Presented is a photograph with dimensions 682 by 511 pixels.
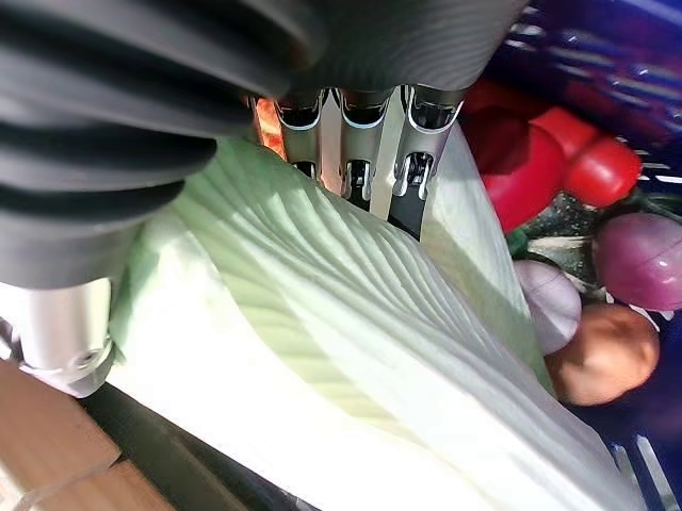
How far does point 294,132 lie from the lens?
12.3 cm

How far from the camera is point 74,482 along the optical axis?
0.604ft

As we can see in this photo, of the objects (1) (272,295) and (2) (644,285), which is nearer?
(1) (272,295)

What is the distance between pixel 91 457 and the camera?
0.200 meters

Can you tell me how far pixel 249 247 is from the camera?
0.087 meters

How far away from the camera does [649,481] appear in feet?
0.681

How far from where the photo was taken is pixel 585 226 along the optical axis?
0.891ft

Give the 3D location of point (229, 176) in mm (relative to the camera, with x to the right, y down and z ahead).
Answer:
(-25, -25, 89)

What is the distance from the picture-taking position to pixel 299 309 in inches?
3.51

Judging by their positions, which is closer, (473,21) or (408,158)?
(473,21)

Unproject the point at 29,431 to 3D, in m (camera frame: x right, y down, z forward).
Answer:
(-0.171, 0.094, 0.196)

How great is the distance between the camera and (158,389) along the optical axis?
9.4 centimetres

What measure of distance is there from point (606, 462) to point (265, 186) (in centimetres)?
16.1

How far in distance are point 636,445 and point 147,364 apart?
310mm

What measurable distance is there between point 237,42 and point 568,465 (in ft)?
0.487

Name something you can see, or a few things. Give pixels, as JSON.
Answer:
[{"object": "brown potato", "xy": [602, 357]}, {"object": "purple onion", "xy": [639, 262]}]

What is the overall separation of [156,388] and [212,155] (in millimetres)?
66
